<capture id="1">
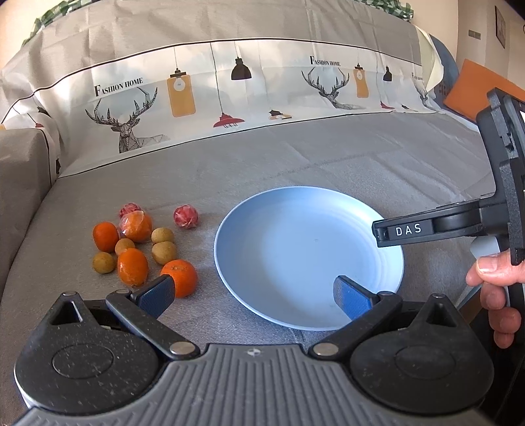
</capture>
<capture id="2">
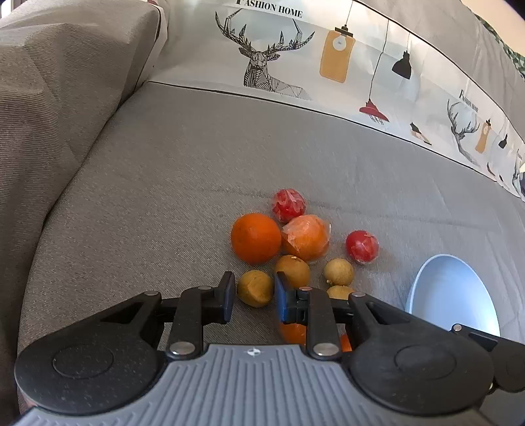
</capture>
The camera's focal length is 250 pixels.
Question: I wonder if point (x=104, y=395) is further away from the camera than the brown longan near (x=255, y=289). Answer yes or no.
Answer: No.

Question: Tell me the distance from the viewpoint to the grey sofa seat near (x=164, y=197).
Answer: 20.6 centimeters.

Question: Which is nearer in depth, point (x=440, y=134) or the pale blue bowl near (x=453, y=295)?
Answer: The pale blue bowl near (x=453, y=295).

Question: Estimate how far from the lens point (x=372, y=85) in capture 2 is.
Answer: 43.1 centimeters.

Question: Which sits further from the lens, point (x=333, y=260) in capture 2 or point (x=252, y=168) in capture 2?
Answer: Point (x=252, y=168) in capture 2.

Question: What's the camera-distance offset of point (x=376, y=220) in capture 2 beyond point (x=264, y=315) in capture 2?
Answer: 9.3 centimeters.

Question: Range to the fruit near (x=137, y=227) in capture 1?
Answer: 26.6 centimeters.

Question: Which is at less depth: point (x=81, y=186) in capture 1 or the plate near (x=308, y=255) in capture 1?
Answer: The plate near (x=308, y=255) in capture 1.

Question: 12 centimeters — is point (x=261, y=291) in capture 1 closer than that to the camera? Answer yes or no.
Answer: No.

